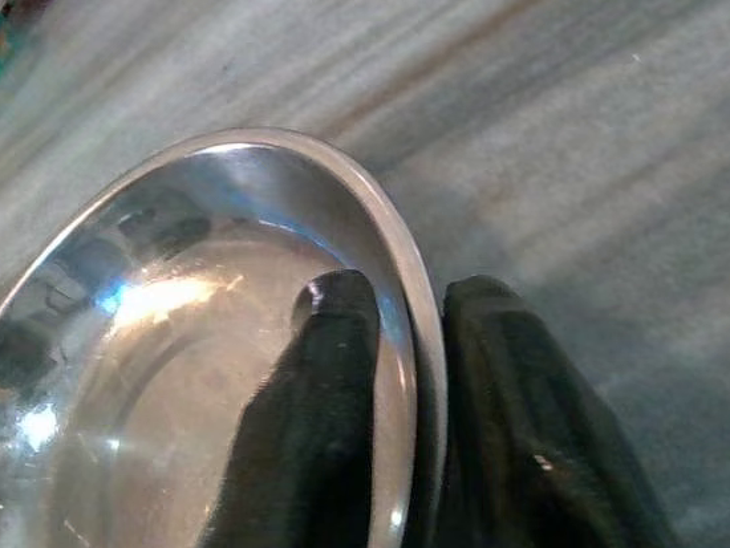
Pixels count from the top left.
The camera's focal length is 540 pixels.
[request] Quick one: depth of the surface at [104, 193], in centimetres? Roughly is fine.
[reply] 16
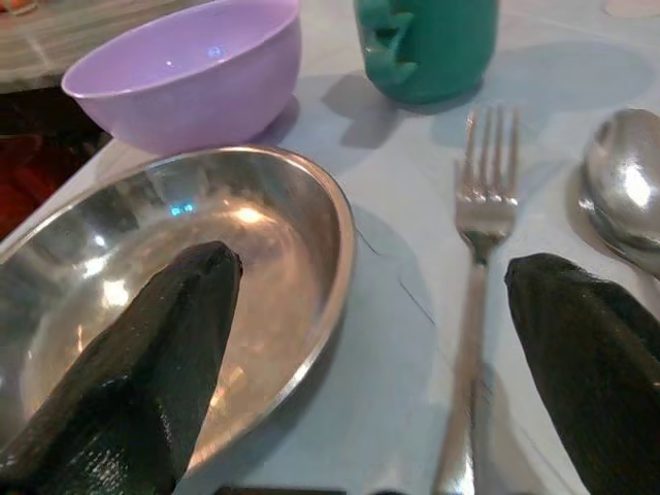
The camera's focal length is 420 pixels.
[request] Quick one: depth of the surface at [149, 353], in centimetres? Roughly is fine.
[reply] 6
